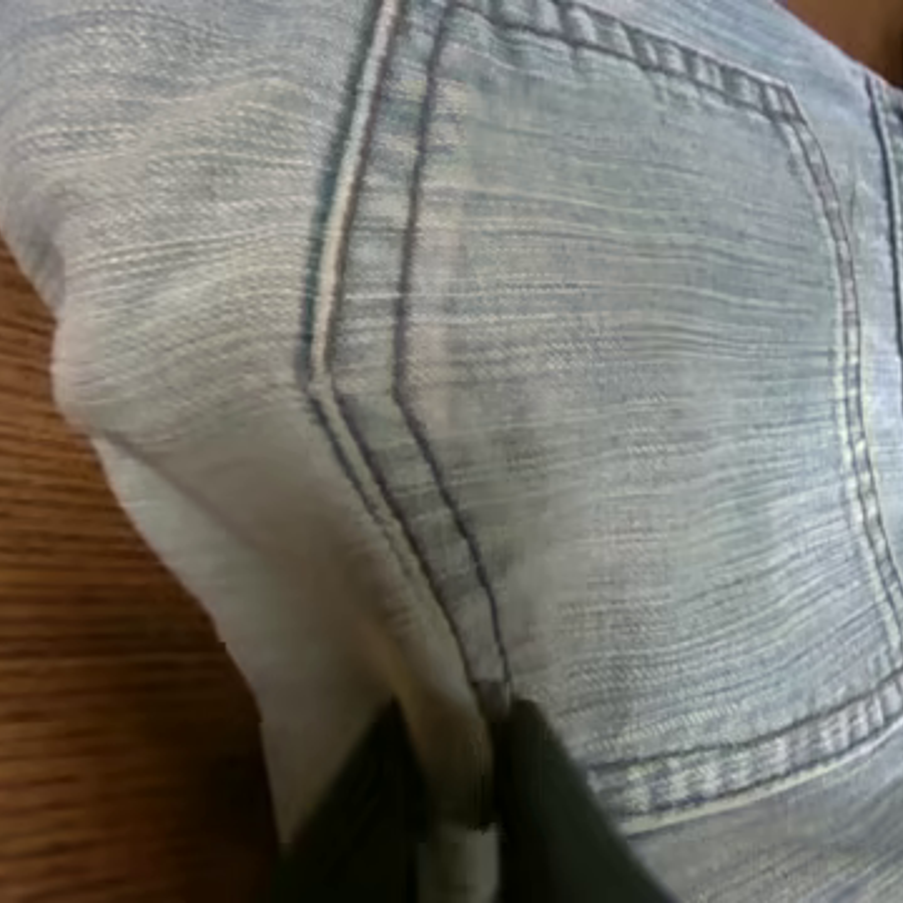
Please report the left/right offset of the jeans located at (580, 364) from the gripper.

0.017 m right

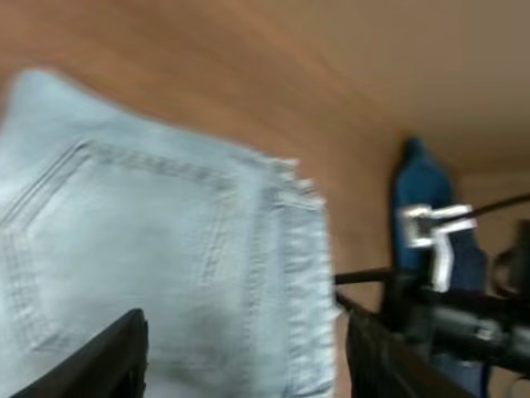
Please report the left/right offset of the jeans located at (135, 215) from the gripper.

0.085 m left

